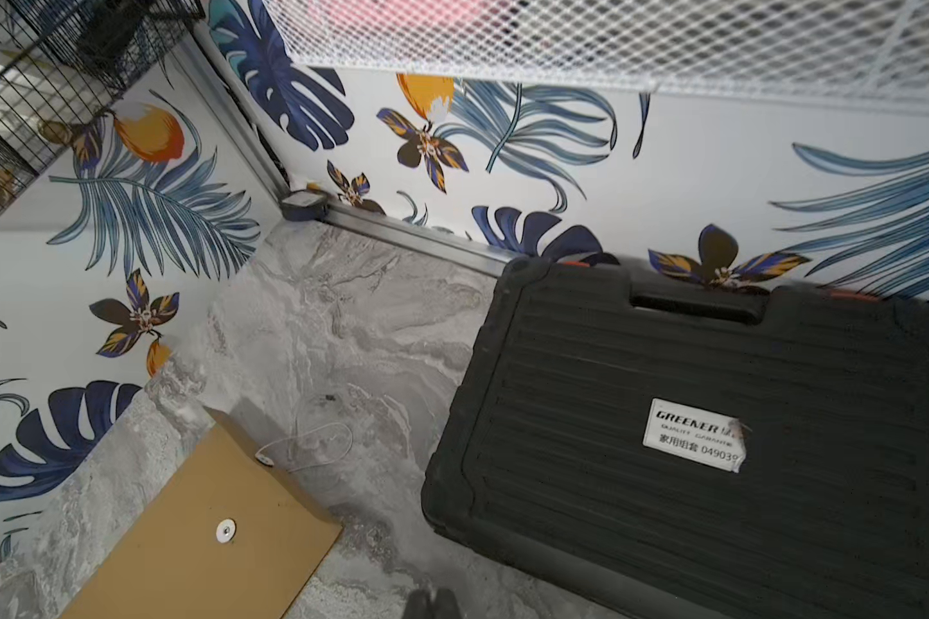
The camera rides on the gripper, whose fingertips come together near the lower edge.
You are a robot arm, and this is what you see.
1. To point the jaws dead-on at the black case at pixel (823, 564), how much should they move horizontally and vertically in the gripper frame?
Right: 25.2 cm, down: 14.3 cm.
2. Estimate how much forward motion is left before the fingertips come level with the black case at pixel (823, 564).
13.8 cm.
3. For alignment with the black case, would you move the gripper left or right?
Right.
